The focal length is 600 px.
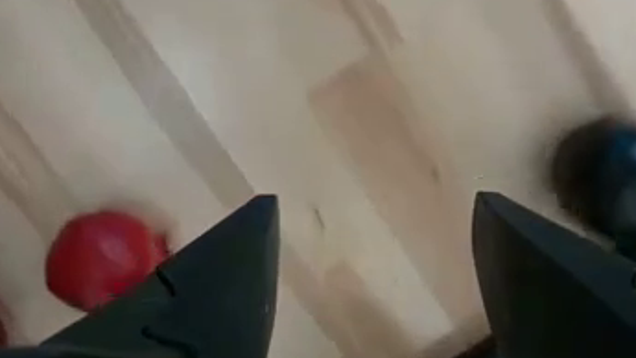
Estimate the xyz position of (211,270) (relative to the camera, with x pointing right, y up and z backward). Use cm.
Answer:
(-1.3, -1.1, -7.6)

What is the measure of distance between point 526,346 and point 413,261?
0.213 m

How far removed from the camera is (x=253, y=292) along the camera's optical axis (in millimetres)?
84

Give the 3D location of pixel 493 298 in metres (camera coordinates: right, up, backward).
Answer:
(0.029, -0.019, -0.100)

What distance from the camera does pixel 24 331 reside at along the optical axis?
0.303 m

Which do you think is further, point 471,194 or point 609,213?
point 471,194

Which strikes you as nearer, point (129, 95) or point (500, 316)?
point (500, 316)

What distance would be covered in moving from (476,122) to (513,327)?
20.9 centimetres

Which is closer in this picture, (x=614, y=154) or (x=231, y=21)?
(x=614, y=154)

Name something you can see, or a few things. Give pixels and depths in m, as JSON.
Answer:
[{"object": "small red fruit", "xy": [106, 259], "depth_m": 0.256}]

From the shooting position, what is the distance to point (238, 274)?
0.077 meters

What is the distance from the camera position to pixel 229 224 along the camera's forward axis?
9.2 cm

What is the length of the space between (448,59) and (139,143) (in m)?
0.154

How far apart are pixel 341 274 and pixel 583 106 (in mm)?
144

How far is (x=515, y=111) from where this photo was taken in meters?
0.289

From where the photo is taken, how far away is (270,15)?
0.279m

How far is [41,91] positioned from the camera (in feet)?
0.929

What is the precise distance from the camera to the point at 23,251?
29.6 centimetres
